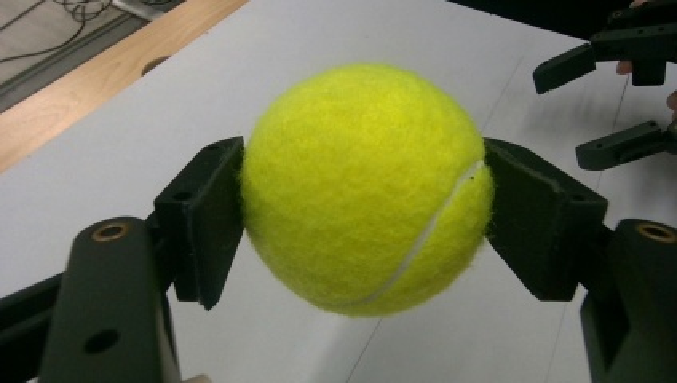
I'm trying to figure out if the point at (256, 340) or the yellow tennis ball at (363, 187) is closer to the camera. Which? The yellow tennis ball at (363, 187)
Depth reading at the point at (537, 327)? Approx. 0.204 m
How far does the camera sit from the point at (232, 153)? Approx. 0.097 m
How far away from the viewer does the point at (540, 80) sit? Approx. 0.268 m
